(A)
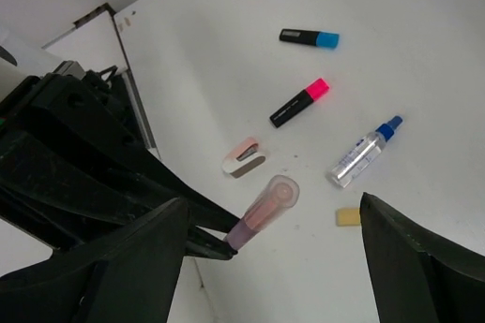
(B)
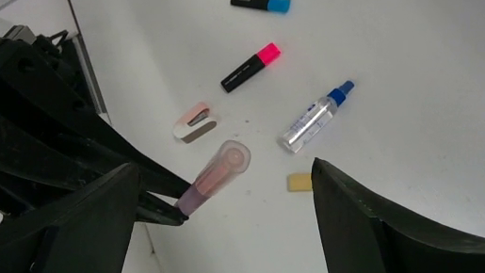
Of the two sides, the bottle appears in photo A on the right.
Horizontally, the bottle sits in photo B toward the right.
